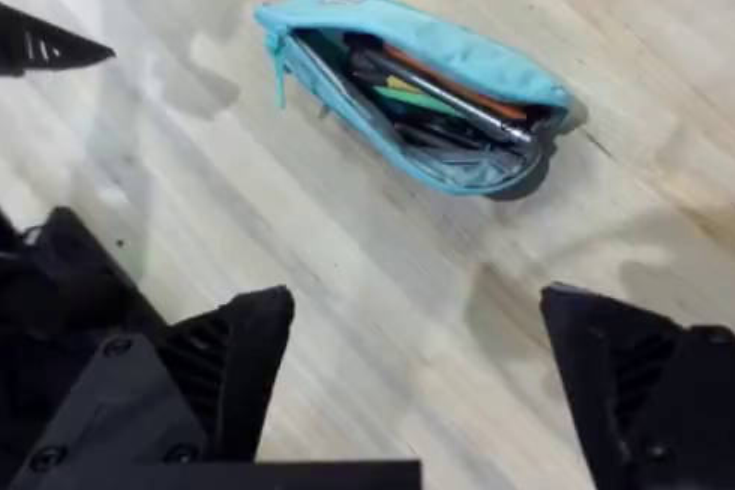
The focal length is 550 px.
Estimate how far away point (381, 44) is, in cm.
39.2
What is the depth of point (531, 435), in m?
0.415
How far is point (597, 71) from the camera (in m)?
0.382
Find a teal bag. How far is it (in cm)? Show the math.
Location: (468, 171)
Edge pixels: (268, 31), (551, 151)
Span in pixels = √((551 - 268)² + (151 - 31)²) = 307 px
True span ≈ 20.9 cm
Depth = focal length · true span / span in pixels = 550 · 20.9 / 307 = 37.4 cm
